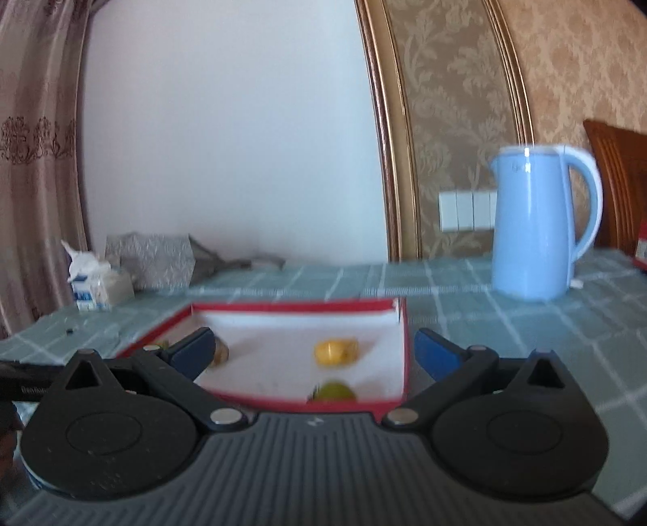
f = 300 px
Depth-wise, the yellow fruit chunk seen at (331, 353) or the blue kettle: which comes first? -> the yellow fruit chunk
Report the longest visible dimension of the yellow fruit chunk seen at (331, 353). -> approx. 4.6 centimetres
